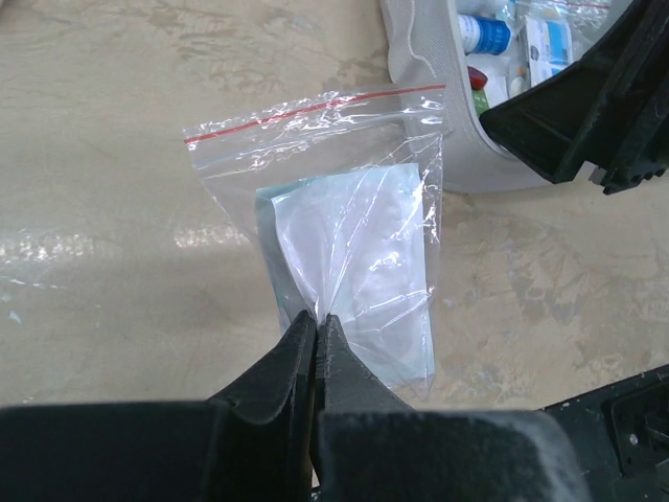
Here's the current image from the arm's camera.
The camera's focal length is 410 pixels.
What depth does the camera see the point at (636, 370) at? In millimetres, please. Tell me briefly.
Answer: 418 mm.
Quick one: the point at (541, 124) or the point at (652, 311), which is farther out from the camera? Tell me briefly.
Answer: The point at (652, 311) is farther.
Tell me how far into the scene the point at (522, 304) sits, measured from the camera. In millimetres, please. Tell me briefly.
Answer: It's roughly 369 mm from the lens.
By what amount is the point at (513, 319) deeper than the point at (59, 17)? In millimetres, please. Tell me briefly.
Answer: Something like 108 mm.
